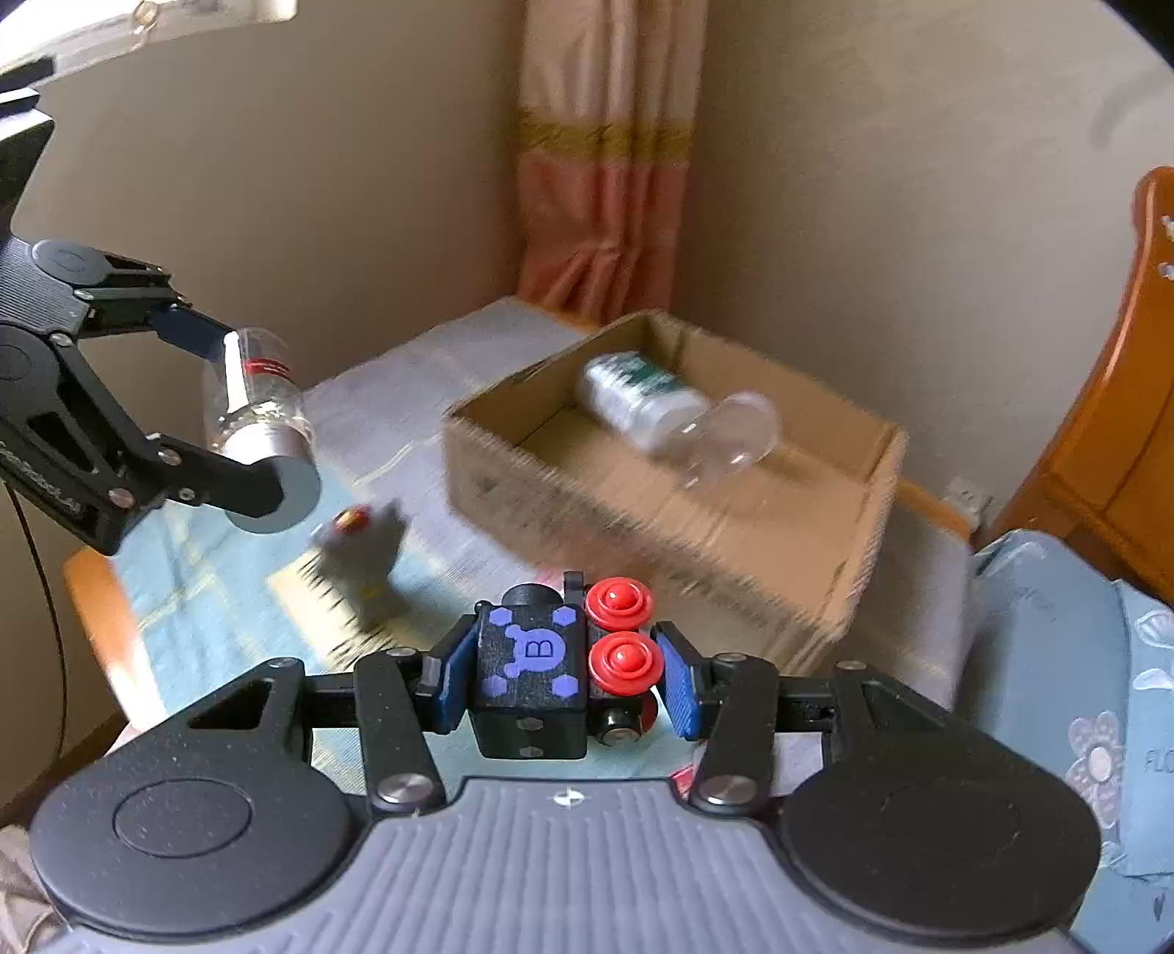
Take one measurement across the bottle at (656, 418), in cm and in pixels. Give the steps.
Actual span: about 15.3 cm
Endpoints: (577, 391), (766, 455)
Apparent span = sqrt((766 - 577)^2 + (455 - 391)^2) = 200 px
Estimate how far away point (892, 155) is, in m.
0.616
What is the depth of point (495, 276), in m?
0.829
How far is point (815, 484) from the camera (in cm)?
41.1
